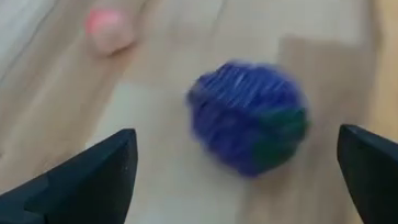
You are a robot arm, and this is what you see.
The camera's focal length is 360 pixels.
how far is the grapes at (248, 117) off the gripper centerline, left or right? Right by 0.007 m
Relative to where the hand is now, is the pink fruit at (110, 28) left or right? Left
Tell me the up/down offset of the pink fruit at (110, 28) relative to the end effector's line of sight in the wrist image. Up by 0.013 m
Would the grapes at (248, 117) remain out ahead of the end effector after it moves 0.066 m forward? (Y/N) N
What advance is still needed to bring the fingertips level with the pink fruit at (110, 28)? ~0.111 m
